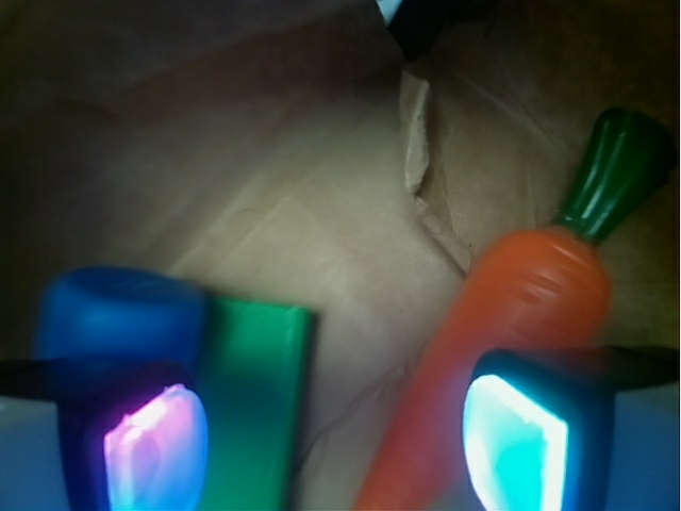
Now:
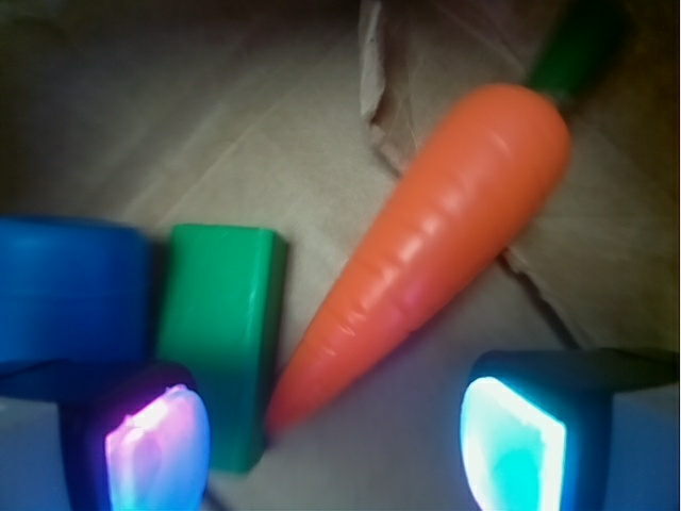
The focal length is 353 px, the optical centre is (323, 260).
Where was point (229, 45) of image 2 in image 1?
[266, 118]
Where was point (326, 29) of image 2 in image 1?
[358, 100]
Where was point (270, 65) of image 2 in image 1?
[305, 136]
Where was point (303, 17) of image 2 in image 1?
[337, 89]
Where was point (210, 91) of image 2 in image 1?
[248, 161]
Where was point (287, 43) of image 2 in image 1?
[321, 114]
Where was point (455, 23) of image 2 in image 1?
[484, 97]
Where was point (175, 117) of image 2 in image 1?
[215, 187]
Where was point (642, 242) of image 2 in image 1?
[664, 307]
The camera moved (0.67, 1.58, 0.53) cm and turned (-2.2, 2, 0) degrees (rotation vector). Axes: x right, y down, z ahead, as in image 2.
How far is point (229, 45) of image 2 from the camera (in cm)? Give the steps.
Same point in image 1: (266, 118)
Lens distortion: too large to triangulate
Depth by eye ≈ 10.3 cm
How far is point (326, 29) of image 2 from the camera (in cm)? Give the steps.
Same point in image 1: (358, 100)
Lens distortion: too large to triangulate
Depth by eye ≈ 10.6 cm
